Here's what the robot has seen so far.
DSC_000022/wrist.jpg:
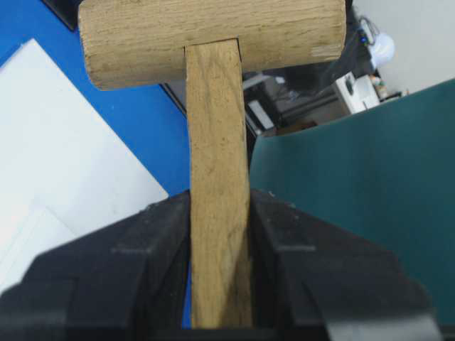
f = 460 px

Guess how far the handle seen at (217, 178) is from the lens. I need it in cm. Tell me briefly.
The depth is 13.7 cm.
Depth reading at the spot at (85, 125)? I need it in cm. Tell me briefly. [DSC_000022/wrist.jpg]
43.6 cm or so.
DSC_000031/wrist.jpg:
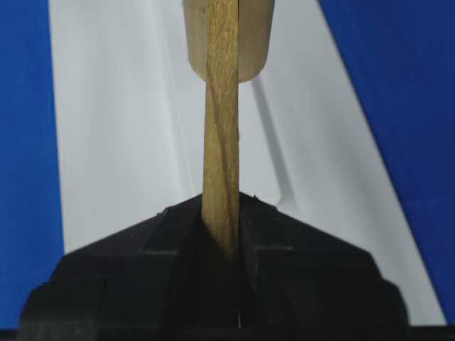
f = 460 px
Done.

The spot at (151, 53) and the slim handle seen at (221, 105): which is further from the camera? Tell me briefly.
My answer is the spot at (151, 53).
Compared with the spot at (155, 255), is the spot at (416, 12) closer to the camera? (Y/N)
N.
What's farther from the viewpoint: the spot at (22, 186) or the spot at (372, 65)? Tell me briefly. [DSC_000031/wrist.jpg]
The spot at (372, 65) is deeper.
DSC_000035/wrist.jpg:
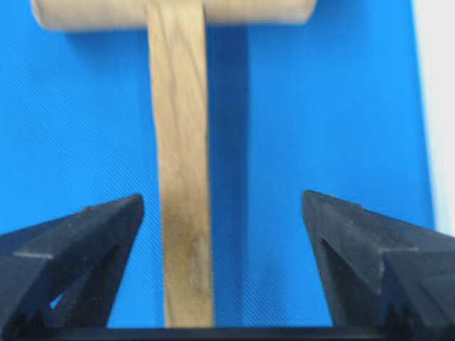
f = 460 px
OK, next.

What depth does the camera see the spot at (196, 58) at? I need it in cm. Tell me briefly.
About 16.6 cm from the camera.
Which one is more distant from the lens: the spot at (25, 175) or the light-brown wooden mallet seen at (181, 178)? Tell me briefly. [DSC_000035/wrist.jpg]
The spot at (25, 175) sits farther back.
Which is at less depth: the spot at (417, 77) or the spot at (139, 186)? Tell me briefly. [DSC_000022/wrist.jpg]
I'd say the spot at (139, 186).
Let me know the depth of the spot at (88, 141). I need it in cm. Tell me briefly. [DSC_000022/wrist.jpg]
That's 43.2 cm.
